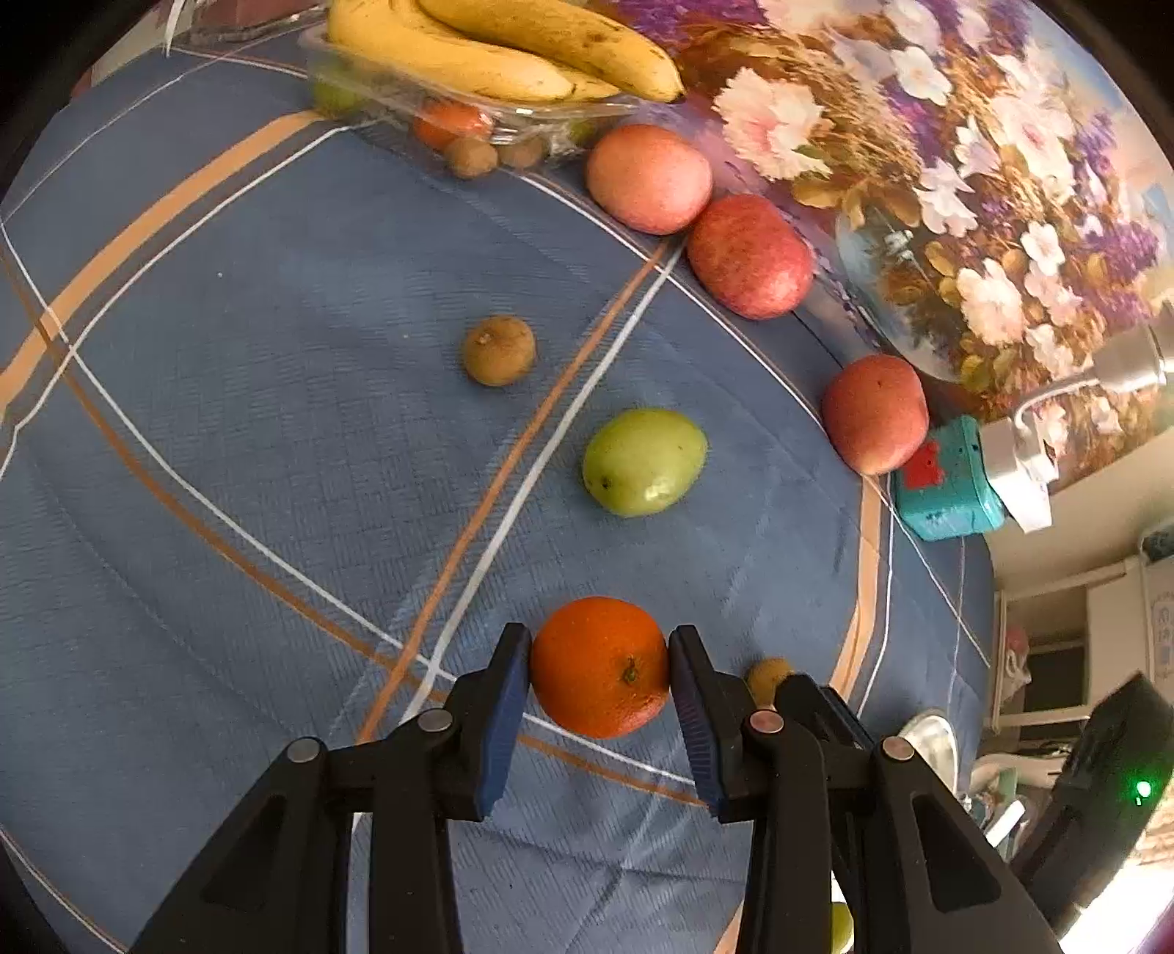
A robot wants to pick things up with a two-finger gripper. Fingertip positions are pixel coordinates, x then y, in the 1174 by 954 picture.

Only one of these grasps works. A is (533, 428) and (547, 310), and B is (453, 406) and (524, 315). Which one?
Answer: B

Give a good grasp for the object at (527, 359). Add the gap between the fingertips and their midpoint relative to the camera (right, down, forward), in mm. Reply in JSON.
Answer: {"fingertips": [[439, 330], [550, 387]], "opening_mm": 48, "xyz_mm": [-37, -58, 158]}

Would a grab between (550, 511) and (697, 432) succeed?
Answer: Yes

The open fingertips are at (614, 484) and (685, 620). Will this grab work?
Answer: No

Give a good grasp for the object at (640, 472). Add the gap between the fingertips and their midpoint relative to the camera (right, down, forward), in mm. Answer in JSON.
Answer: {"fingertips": [[590, 403], [675, 529]], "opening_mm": 59, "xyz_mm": [15, -19, 172]}

